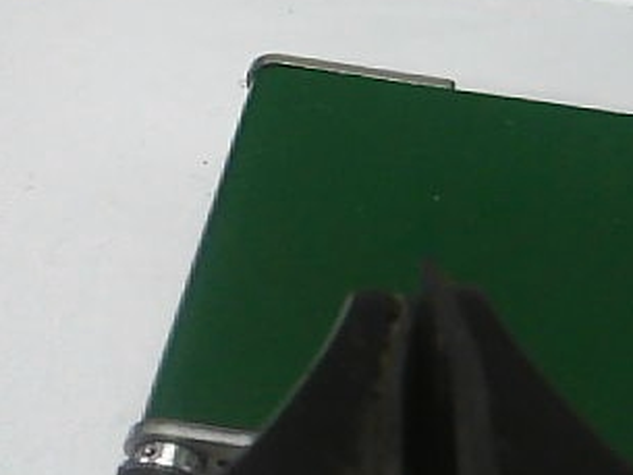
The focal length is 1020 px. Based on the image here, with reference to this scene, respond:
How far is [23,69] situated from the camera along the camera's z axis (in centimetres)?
48.2

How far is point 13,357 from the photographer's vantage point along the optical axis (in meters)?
0.394

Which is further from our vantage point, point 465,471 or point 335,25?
point 335,25

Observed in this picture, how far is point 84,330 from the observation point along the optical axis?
401 mm

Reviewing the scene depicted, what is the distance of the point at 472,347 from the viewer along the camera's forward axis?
10.4 centimetres

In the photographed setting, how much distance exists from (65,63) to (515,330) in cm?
26.5

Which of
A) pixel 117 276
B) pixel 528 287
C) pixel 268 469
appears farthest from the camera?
pixel 117 276

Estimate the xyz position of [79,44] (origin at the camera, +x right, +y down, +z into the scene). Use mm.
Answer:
(-113, -92, 493)

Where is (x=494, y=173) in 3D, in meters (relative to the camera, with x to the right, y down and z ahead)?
(0.064, -0.023, 0.364)

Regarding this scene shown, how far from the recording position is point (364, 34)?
504 millimetres

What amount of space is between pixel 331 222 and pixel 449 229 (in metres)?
0.041

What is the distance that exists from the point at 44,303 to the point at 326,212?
124 millimetres

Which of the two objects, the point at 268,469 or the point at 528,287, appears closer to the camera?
the point at 268,469

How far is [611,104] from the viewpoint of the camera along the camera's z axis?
47.9 cm

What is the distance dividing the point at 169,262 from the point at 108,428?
7.1cm

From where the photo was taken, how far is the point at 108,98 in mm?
472

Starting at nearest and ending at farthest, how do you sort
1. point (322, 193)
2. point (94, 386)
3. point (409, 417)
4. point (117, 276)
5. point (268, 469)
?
point (268, 469) → point (409, 417) → point (322, 193) → point (94, 386) → point (117, 276)

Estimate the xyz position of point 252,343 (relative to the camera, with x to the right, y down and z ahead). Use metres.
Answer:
(-0.019, 0.032, 0.323)

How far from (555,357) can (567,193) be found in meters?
0.067

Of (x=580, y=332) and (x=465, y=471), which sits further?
(x=580, y=332)

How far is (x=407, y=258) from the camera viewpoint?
343 mm

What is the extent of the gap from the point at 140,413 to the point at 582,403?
0.523ft

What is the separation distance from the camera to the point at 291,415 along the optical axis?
92 mm
